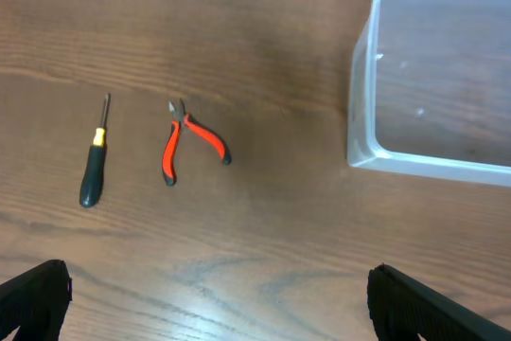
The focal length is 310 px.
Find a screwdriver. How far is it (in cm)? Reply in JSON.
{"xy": [92, 183], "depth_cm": 37.1}
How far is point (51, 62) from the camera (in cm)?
42.6
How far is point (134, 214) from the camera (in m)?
0.373
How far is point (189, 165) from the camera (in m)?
0.381
